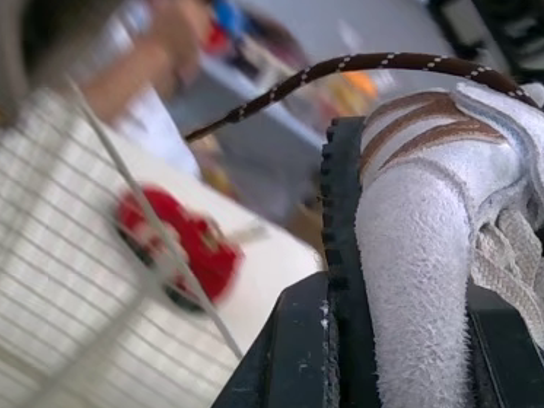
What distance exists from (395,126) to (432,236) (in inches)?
1.80

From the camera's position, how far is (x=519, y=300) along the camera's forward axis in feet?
0.326

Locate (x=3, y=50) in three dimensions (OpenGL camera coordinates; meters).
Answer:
(-0.077, 0.044, -0.179)

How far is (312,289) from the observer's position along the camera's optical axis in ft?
0.262

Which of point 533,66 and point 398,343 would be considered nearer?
point 398,343

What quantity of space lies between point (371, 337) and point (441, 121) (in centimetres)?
5.2

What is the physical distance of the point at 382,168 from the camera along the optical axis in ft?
0.318

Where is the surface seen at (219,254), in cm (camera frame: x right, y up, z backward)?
(-4.7, -4.6, -53.0)

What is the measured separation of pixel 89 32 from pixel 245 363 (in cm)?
18.3

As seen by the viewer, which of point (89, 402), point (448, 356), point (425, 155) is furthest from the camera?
point (89, 402)

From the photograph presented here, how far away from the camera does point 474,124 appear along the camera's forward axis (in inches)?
4.15

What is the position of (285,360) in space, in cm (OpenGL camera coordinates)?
(0.2, -1.8, -6.6)

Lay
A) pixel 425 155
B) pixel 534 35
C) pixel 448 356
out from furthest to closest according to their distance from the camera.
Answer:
pixel 534 35, pixel 425 155, pixel 448 356

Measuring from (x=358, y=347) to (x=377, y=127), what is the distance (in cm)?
6.3

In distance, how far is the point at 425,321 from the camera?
0.226ft

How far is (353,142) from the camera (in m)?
0.127

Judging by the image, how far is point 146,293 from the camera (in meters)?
0.303

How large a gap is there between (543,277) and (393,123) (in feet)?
0.143

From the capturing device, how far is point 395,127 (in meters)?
0.116

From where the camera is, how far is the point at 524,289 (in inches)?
3.99

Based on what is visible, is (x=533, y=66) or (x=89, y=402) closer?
(x=533, y=66)

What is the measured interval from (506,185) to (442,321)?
0.042 meters

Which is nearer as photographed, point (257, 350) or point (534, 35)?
point (257, 350)
